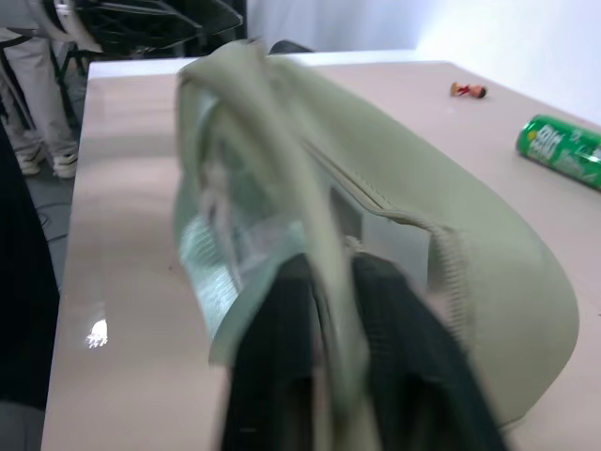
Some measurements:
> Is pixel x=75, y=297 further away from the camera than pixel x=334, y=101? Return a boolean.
true
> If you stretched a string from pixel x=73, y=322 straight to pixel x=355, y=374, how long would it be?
Around 24.4 cm.
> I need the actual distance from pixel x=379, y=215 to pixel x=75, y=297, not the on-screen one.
About 24.6 cm, straight-line.
